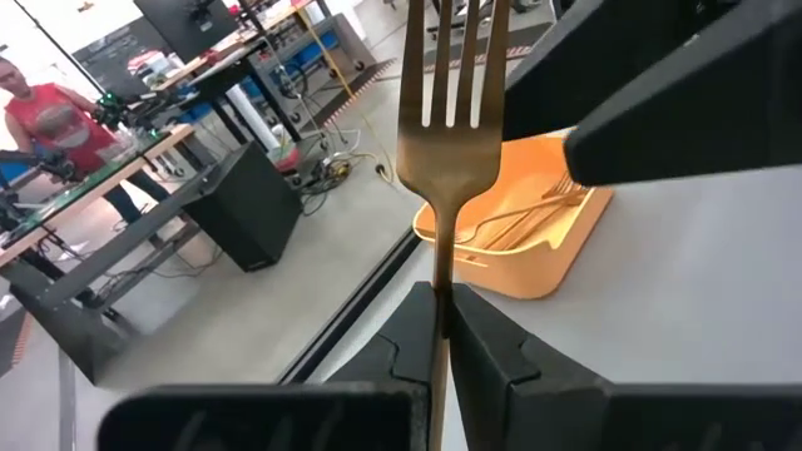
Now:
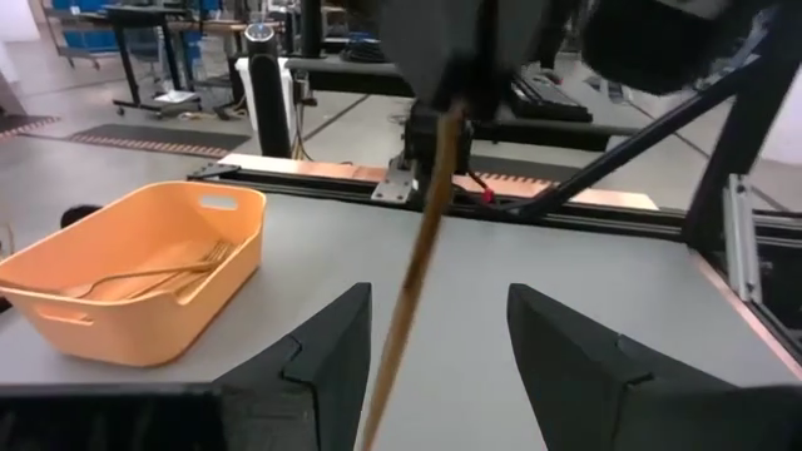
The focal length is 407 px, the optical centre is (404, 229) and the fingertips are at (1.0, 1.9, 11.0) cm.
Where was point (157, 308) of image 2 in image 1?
[538, 254]
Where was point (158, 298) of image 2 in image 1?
[538, 246]
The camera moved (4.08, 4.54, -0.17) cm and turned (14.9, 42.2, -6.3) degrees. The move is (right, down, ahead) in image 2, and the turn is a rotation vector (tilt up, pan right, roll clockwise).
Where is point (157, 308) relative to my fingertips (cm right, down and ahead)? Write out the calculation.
In image 1: (538, 254)
Lens distortion: small
With the camera's turn undone = (538, 254) rotated by (-14.9, -42.2, 6.3) degrees = (209, 371)
Shift in y = 371 − 308 = 63 px
Pixels from centre = 371 − 229 = 142 px
Depth = (focal length × move down − pixels from centre × move ahead) ÷ shift = (407 × 4.54 − 142 × (-0.17)) ÷ 63 = (1847.78 − (-24.14)) ÷ 63 = 1871.92 ÷ 63 = 29.7 cm
Right of the camera ≈ -18.2 cm
Down from the camera ≈ 5.9 cm
Offset = (right, down, depth) − fingertips = (-18.2, 5.9, 29.7) − (1.0, 1.9, 11.0) = (-19.2, 4.0, 18.7) cm
Between the fingers? no
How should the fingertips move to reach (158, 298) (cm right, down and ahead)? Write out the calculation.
In image 1: (538, 246)
Lens distortion: small
With the camera's turn undone = (538, 246) rotated by (-14.9, -42.2, 6.3) degrees = (211, 362)
Shift in y = 362 − 298 = 64 px
Pixels from centre = 362 − 229 = 133 px
Depth = (focal length × move down − pixels from centre × move ahead) ÷ shift = (407 × 4.54 − 133 × (-0.17)) ÷ 64 = (1847.78 − (-22.61)) ÷ 64 = 1870.39 ÷ 64 = 29.2 cm
Right of the camera ≈ -17.8 cm
Down from the camera ≈ 5.0 cm
Offset = (right, down, depth) − fingertips = (-17.8, 5.0, 29.2) − (1.0, 1.9, 11.0) = (-18.8, 3.1, 18.2) cm
Between the fingers? no
